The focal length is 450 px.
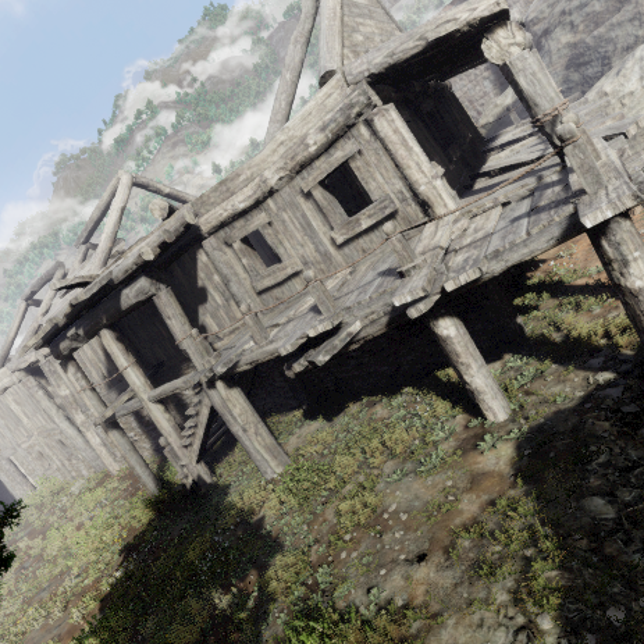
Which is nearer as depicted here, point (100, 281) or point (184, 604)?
point (184, 604)

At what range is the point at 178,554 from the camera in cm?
875

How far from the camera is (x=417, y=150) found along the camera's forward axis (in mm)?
8031

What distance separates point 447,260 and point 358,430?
3.96 m

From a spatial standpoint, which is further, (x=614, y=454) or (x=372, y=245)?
(x=372, y=245)

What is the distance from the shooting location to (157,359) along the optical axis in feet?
42.2

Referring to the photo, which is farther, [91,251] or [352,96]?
[91,251]

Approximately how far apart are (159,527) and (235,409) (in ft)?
14.3

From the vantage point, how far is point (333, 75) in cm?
810

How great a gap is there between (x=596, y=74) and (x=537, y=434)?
588 inches

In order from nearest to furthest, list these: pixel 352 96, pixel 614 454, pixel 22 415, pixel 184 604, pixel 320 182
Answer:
pixel 614 454 → pixel 184 604 → pixel 352 96 → pixel 320 182 → pixel 22 415

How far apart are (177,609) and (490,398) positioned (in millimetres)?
6393

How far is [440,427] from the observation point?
24.9 feet

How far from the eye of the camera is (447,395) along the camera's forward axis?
8.38 meters

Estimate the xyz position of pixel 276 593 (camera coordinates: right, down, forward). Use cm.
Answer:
(-67, 394, 611)

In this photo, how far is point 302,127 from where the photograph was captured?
8.60 metres

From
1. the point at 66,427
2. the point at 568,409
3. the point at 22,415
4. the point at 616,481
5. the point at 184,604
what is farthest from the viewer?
the point at 22,415

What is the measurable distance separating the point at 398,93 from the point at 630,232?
5.86 metres

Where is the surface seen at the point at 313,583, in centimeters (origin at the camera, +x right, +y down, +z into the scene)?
(-13, 374, 608)

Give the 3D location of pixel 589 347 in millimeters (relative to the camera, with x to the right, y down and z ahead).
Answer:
(3958, 413, 7087)

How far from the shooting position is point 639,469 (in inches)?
197

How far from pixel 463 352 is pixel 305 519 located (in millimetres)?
3852

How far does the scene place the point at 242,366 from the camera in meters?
8.39
